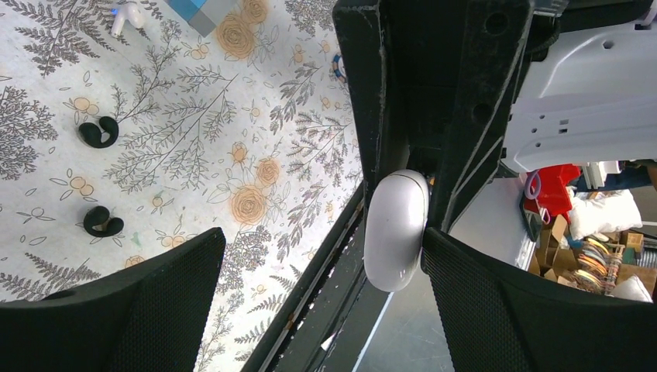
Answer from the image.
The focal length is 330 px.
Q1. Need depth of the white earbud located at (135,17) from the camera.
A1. ~27.7cm.

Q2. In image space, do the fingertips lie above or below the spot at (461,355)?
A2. Above.

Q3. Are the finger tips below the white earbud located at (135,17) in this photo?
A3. Yes.

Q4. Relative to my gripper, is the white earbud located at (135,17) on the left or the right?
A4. Left.

